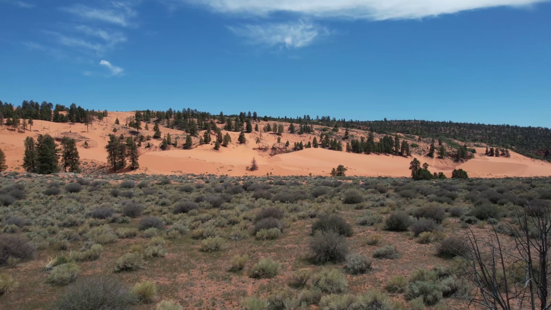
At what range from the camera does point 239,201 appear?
19.7 m

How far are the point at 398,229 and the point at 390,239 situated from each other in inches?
58.8

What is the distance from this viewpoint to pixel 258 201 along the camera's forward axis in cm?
1917

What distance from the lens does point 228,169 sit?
217 ft

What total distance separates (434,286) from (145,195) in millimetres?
20982

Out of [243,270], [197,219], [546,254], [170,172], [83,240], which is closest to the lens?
[546,254]

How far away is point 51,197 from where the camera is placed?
773 inches

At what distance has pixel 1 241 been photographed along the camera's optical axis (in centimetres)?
921

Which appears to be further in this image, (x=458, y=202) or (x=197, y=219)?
(x=458, y=202)

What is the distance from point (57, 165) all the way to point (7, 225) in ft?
172

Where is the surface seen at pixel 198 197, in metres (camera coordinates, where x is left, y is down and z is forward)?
(5.32, 2.97, 19.78)

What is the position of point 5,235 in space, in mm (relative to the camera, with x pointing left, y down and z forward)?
(9385, 2798, 9952)

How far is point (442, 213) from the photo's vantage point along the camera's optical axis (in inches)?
515

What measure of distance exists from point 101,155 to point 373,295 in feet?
286

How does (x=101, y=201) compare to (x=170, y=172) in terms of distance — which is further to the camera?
(x=170, y=172)

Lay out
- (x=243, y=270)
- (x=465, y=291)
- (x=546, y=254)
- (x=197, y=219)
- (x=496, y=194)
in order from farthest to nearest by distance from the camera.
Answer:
(x=496, y=194)
(x=197, y=219)
(x=243, y=270)
(x=465, y=291)
(x=546, y=254)

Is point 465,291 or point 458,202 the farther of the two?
point 458,202

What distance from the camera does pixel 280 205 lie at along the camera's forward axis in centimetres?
1795

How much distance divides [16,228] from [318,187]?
61.1 ft

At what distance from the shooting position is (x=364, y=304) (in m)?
6.02

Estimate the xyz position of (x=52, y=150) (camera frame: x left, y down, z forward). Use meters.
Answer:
(41.29, -0.69, 53.25)

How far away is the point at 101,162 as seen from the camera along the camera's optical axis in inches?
2729

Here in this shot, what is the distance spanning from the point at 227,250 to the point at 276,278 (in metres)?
3.11
